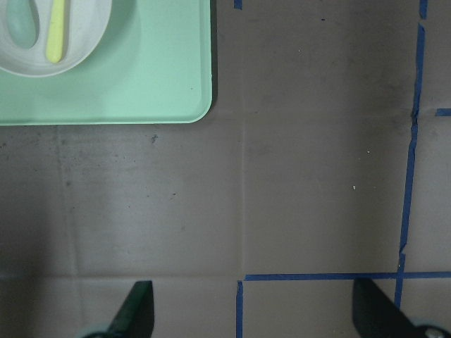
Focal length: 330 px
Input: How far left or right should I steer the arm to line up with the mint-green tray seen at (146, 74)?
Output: It comes to 11.9 cm to the left.
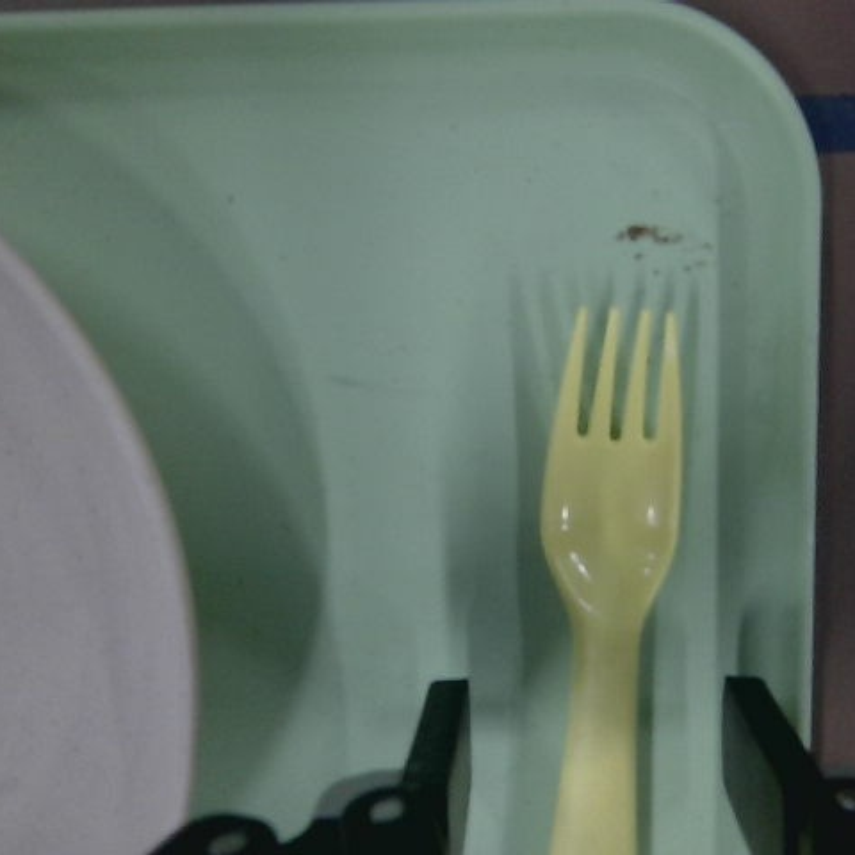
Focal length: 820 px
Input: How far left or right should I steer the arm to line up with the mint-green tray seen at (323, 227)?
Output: It comes to 5.1 cm to the left.
